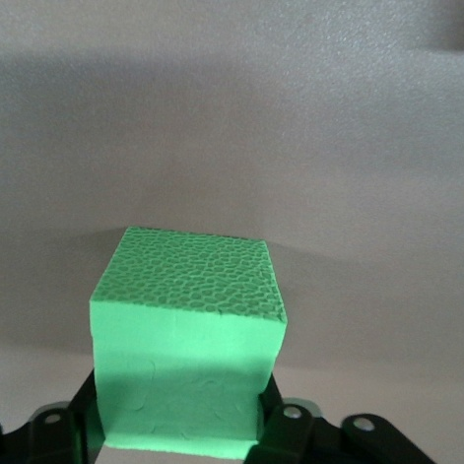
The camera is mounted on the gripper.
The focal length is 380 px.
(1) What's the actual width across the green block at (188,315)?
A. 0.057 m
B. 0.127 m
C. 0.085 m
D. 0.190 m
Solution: A
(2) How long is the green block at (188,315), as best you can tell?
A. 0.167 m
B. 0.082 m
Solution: B
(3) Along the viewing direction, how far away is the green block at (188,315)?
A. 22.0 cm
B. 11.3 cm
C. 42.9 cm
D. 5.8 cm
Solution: B
